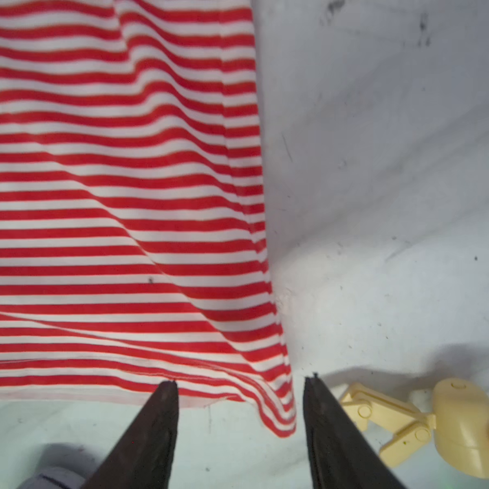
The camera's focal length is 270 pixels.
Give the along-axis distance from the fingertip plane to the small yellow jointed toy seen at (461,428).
approx. 0.026m
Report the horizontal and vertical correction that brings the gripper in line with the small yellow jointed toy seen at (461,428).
right 0.117m; down 0.059m
